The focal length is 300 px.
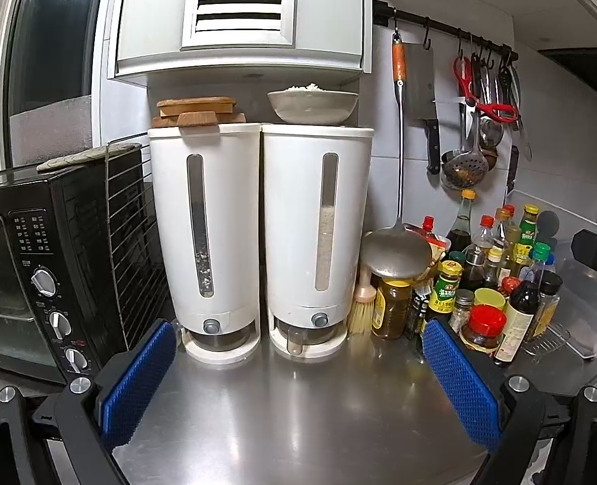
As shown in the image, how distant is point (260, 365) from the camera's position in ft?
1.635

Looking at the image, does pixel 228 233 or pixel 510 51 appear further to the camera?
pixel 510 51

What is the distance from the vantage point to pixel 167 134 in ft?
1.102

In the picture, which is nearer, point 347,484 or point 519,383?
point 519,383

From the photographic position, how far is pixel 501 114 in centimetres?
52.1

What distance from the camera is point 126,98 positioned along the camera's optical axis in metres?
0.561

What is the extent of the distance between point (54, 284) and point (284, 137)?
0.361 meters

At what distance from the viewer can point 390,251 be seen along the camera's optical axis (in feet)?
1.607

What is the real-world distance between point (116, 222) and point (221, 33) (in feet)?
1.078

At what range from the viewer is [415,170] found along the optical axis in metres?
0.603

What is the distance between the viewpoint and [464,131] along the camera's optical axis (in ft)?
1.712

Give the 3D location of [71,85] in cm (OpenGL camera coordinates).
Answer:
(-57.8, 39.4, -53.3)

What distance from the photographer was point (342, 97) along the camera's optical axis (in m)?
0.379

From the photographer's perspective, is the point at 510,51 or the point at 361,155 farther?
the point at 510,51

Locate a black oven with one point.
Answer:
(20, 281)

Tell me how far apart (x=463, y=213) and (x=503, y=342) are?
0.922 ft

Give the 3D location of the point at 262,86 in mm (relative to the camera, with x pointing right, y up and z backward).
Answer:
(-76, 330, -580)

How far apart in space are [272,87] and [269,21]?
202 mm

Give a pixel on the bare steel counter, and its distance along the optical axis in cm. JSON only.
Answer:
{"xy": [301, 434], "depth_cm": 36.8}
